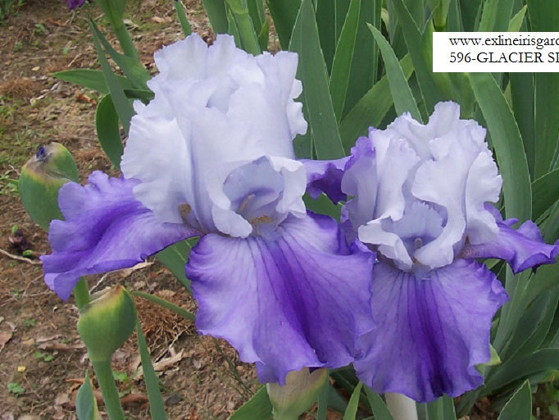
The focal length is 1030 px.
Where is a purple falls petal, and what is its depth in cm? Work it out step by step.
Position in the image: (284, 295)
Endpoints: (188, 277), (369, 308)
Size in pixels = √((369 - 188)² + (308 - 277)²) = 184 px
Physical size ≈ 7.9 cm
Depth = focal length × physical size / size in pixels = 1030 × 7.9 / 184 = 44.2 cm
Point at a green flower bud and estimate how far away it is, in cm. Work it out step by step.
Position in the image: (46, 182)
Endpoints: (34, 221), (57, 143)
Size in pixels = √((57 - 34)² + (221 - 143)²) = 81 px
Physical size ≈ 3.9 cm
Depth = focal length × physical size / size in pixels = 1030 × 3.9 / 81 = 49.6 cm
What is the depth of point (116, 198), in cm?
49.9
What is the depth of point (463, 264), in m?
0.483
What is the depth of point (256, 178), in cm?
47.6
